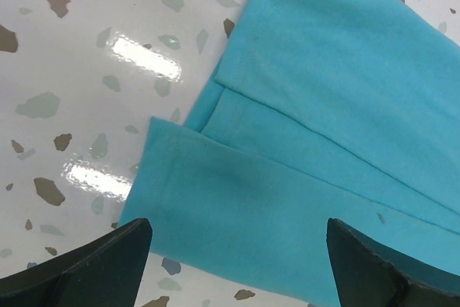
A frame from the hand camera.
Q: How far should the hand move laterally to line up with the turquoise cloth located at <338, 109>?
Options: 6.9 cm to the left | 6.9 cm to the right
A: 6.9 cm to the right
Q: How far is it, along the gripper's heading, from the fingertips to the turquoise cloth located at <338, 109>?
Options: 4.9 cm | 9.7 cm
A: 9.7 cm
